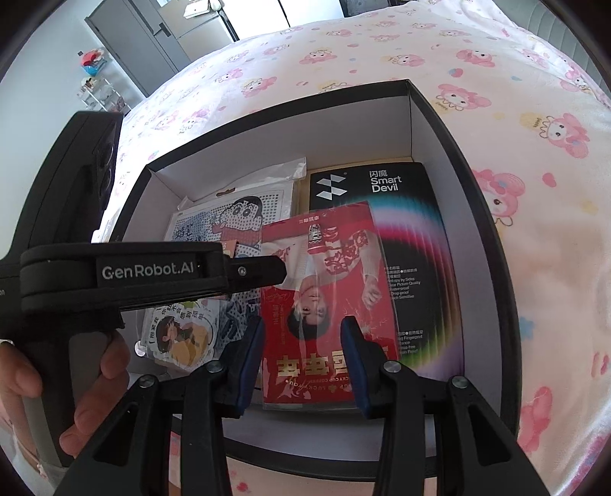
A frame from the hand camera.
**Question:** Which is nearer in depth, the point at (307, 88) or the point at (373, 352)?
(a) the point at (307, 88) (b) the point at (373, 352)
**Answer:** b

**Question:** What's the depth of the point at (160, 178) in this frame?
(a) 178.8 centimetres (b) 91.6 centimetres (c) 46.9 centimetres (d) 24.0 centimetres
**Answer:** d

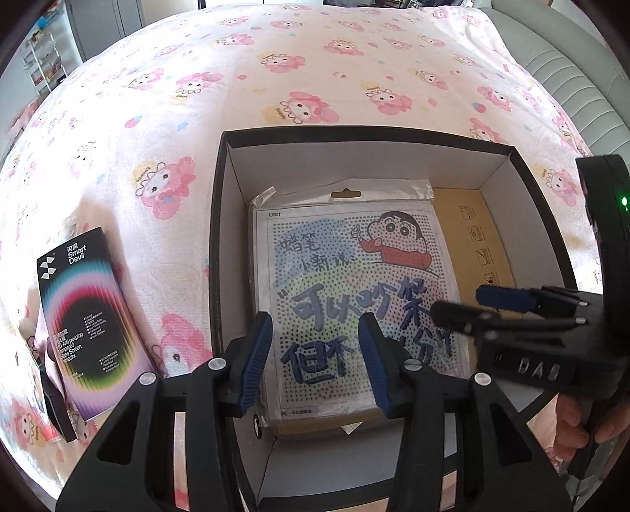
**Question:** Which is nearer in depth, the point at (218, 414) or the point at (284, 63)?
(a) the point at (284, 63) (b) the point at (218, 414)
**Answer:** b

**Question:** What's the depth of the point at (175, 247) in this frame?
(a) 21.1 centimetres (b) 14.7 centimetres
**Answer:** a

